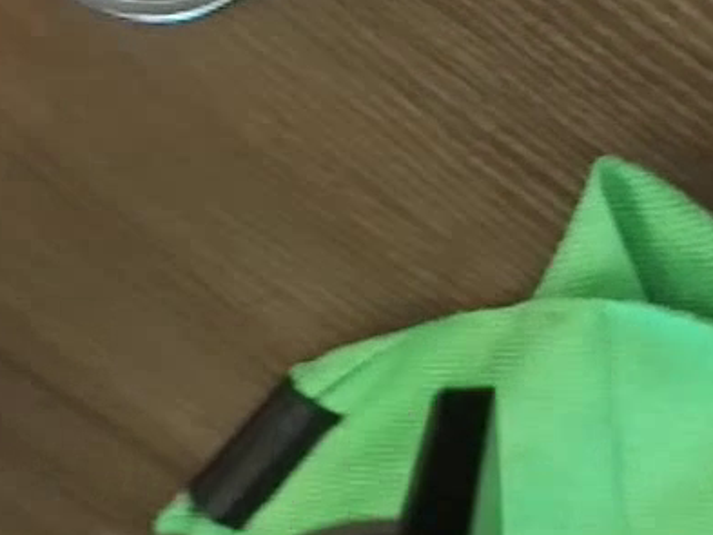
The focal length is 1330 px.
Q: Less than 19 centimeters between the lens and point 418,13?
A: No.
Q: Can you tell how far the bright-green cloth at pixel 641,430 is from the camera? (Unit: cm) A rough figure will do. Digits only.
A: 33
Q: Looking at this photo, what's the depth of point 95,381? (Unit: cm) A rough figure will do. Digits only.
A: 42
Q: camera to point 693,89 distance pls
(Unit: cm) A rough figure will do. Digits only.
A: 32
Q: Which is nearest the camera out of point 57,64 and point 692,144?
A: point 692,144
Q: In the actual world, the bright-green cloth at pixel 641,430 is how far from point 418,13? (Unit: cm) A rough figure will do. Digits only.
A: 12
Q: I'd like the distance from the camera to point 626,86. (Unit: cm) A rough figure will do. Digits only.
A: 33
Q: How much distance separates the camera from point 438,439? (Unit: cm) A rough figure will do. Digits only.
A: 14
